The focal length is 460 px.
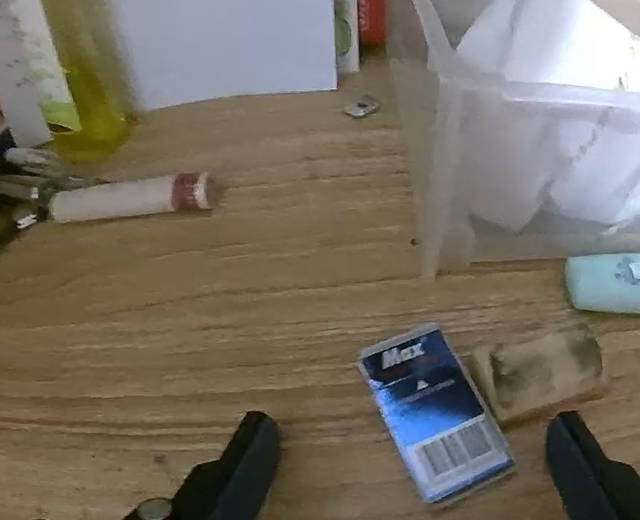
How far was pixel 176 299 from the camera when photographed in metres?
0.162

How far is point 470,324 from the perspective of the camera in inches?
5.53

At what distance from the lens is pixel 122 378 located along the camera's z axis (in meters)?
0.145

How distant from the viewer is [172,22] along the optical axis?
0.209 metres

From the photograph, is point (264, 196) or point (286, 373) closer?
point (286, 373)

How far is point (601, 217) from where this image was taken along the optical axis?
130 millimetres

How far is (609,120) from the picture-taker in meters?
0.095

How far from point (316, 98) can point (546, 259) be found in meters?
0.145

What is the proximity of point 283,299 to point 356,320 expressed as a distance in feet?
0.088

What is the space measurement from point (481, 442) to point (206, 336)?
0.094 meters

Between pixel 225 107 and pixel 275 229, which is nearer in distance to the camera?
pixel 275 229

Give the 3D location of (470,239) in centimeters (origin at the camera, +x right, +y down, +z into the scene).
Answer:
(4.7, -0.7, 13.9)

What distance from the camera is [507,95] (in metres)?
0.093

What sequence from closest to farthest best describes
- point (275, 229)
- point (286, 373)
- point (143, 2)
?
point (286, 373) → point (275, 229) → point (143, 2)

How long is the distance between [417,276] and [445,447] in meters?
0.063

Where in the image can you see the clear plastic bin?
(635, 118)

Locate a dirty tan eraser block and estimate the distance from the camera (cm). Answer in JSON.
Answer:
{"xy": [539, 375], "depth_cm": 11.6}

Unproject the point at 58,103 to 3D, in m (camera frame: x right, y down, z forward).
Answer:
(-0.137, -0.080, 0.197)

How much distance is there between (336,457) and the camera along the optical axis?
0.120m
